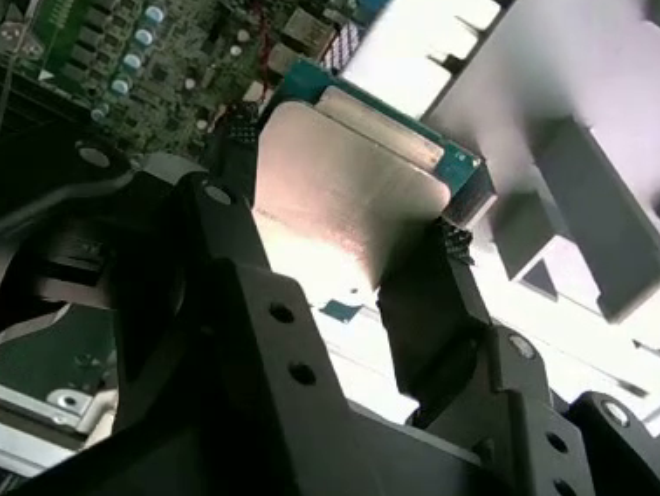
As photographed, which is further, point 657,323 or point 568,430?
point 657,323

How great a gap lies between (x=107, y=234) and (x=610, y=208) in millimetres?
259

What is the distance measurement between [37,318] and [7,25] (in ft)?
0.88

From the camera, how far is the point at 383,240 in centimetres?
15.2

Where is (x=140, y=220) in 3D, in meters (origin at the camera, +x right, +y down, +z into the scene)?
(-0.028, -0.004, 0.103)

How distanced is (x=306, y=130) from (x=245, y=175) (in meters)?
0.02

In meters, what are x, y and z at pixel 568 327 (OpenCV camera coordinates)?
(0.154, 0.051, 0.460)

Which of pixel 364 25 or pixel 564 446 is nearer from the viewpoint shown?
pixel 564 446

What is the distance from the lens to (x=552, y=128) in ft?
1.22

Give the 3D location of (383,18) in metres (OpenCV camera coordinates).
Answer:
(0.013, -0.057, 0.173)

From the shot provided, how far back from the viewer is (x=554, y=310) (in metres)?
0.45

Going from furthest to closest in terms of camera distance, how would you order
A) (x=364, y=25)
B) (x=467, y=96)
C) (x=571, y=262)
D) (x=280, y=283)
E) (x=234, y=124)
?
(x=571, y=262)
(x=467, y=96)
(x=364, y=25)
(x=234, y=124)
(x=280, y=283)

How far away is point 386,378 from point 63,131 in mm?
404

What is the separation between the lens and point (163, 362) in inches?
3.63

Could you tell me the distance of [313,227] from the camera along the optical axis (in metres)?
0.15

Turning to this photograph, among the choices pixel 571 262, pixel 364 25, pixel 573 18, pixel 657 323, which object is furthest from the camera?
pixel 571 262

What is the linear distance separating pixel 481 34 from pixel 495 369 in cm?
27.2

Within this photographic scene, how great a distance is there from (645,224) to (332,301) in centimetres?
17.9

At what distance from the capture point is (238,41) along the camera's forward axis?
32.5cm

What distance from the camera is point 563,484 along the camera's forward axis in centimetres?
8.7

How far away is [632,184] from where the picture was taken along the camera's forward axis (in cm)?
39.1

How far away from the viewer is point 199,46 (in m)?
0.33

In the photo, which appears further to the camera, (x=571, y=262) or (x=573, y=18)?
(x=571, y=262)
